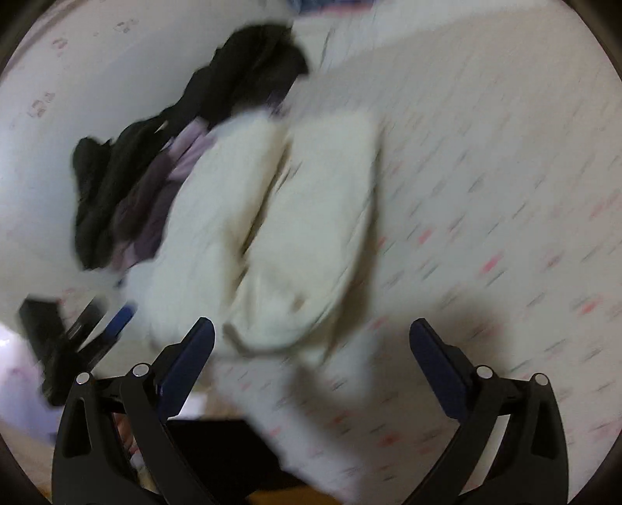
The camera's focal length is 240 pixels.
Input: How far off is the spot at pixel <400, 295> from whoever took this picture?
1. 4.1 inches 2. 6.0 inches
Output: 2.
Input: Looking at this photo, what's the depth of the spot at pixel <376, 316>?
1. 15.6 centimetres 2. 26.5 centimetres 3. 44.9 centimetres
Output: 1.
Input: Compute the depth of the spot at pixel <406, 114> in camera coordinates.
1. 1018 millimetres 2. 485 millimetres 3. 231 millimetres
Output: 3.
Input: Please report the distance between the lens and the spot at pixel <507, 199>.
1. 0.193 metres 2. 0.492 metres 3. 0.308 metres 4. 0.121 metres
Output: 4.
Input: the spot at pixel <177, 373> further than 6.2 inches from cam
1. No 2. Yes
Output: 1.
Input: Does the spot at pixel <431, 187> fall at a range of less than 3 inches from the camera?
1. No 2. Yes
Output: 1.
